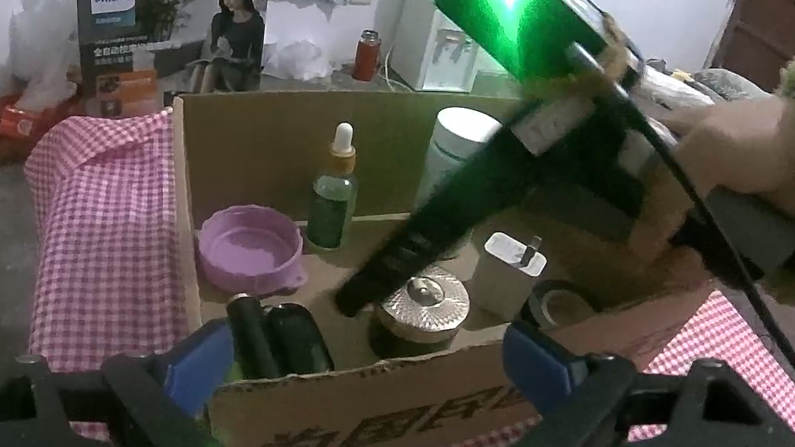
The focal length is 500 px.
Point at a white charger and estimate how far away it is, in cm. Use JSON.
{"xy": [510, 266], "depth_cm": 32.4}
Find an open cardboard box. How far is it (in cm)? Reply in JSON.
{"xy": [295, 128], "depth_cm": 34.4}
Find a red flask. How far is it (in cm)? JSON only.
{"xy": [367, 55], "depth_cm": 175.8}
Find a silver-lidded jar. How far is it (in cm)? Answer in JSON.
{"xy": [423, 302], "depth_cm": 29.0}
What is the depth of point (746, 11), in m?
2.19
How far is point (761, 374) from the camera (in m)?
0.34
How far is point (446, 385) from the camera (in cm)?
20.1
